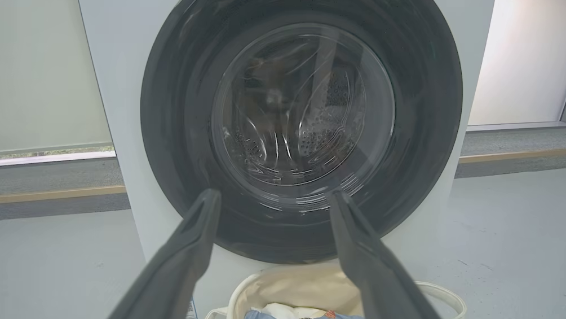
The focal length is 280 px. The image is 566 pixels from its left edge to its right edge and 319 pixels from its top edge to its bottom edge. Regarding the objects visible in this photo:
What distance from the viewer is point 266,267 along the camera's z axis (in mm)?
532

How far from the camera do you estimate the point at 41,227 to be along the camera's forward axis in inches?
40.94

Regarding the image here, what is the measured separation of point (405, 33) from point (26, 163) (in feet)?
4.564

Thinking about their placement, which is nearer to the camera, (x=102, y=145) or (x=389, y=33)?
(x=389, y=33)

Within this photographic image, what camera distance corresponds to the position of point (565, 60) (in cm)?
145.2

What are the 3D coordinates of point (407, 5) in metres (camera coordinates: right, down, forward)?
(0.164, -0.202, 0.368)

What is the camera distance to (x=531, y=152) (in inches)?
52.20

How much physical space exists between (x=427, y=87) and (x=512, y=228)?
0.873 metres

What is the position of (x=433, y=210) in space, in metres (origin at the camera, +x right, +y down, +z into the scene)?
(0.296, 0.101, 0.546)

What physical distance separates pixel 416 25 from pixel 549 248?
94.2 centimetres

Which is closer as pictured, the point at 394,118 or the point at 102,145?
the point at 394,118

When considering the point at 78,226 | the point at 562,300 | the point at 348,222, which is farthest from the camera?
the point at 78,226

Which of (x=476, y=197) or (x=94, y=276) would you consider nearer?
(x=94, y=276)

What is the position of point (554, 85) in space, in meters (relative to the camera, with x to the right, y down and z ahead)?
(1.503, -0.411, 1.497)

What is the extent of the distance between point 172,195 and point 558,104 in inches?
83.32

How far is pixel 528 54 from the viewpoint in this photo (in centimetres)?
141.0

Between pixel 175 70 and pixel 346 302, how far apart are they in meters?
0.519

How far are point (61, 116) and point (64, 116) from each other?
0.011 meters

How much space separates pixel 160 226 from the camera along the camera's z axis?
47.0cm

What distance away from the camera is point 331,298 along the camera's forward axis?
54.8 centimetres

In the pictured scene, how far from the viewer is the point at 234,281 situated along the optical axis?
536 millimetres

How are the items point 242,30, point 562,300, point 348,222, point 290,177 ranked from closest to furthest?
point 348,222, point 242,30, point 290,177, point 562,300

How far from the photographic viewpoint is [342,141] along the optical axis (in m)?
0.505
